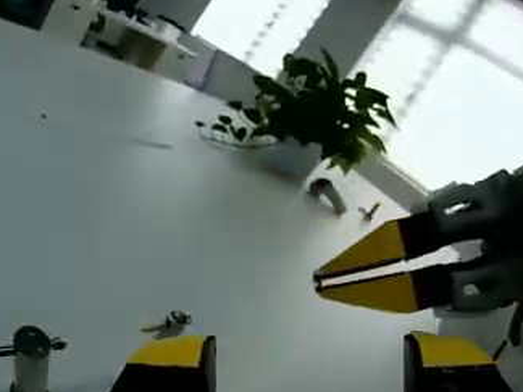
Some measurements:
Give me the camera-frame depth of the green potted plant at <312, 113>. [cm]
89.2
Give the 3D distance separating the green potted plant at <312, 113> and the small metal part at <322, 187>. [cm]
20.5
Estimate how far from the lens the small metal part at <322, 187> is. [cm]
94.1
